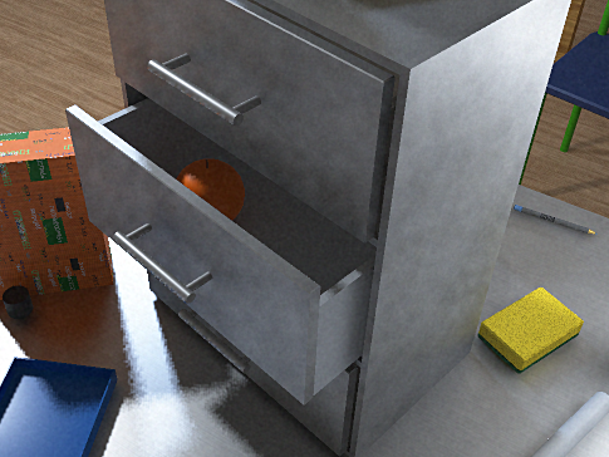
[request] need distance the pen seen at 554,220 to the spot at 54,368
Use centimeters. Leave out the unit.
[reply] 72.3
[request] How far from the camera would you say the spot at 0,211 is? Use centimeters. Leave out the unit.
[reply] 88.9
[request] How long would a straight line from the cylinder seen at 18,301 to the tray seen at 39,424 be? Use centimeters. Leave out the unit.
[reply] 17.2
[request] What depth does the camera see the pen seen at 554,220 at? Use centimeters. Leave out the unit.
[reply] 112.3
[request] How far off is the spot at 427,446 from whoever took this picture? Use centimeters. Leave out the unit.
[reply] 84.6
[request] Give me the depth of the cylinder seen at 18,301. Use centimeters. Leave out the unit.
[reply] 94.6
